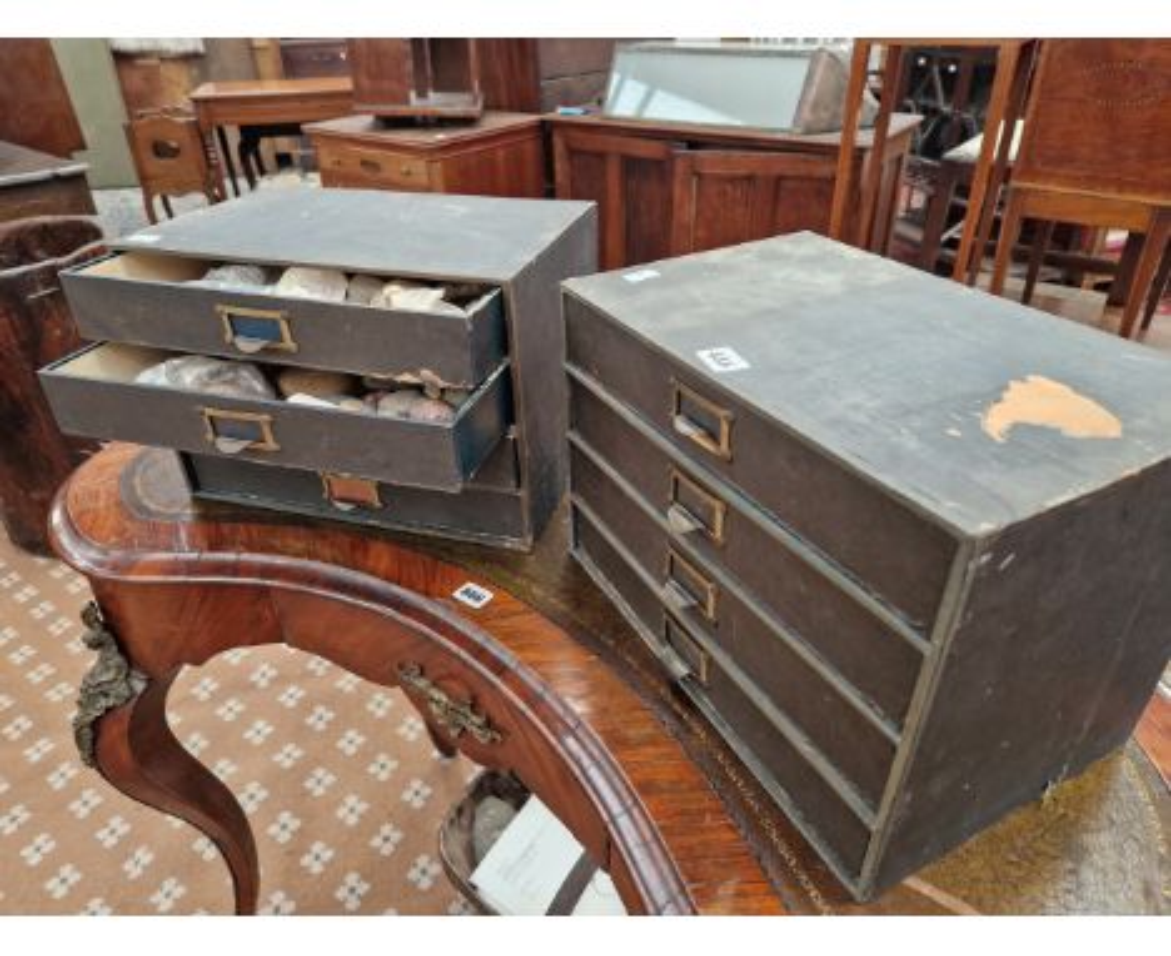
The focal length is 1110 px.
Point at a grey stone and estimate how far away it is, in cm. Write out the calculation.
Pixel: (208, 376)
Edge pixels: (141, 371), (273, 389)
Size in pixels = √((273 - 141)² + (389 - 371)²) = 133 px
Physical size ≈ 11.3 cm
Depth = focal length × physical size / size in pixels = 1110 × 11.3 / 133 = 94.3 cm
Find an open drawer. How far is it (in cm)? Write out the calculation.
Pixel: (271, 424)
Edge pixels: (46, 394), (491, 449)
Size in pixels = √((491 - 46)² + (449 - 394)²) = 448 px
Physical size ≈ 37.0 cm
Depth = focal length × physical size / size in pixels = 1110 × 37.0 / 448 = 91.7 cm
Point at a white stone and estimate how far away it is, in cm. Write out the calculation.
Pixel: (314, 284)
Edge pixels: (278, 281), (346, 286)
Size in pixels = √((346 - 278)² + (286 - 281)²) = 68 px
Physical size ≈ 5.5 cm
Depth = focal length × physical size / size in pixels = 1110 × 5.5 / 68 = 89.8 cm
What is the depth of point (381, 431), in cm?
87.3
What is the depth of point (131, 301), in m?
0.916
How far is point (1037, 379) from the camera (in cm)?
69.5
